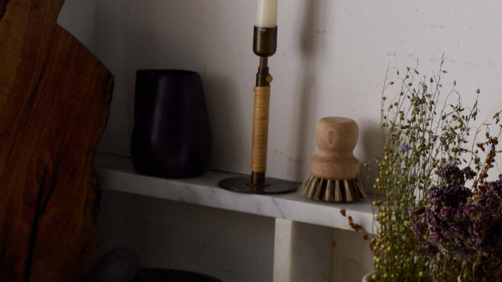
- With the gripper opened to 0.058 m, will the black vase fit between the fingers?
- no
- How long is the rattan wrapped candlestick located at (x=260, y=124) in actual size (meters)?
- I'd guess 0.24 m.
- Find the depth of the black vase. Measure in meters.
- It's about 1.97 m away.
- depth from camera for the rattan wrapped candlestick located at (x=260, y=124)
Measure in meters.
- Roughly 1.94 m.
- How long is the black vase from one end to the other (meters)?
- close to 0.14 m
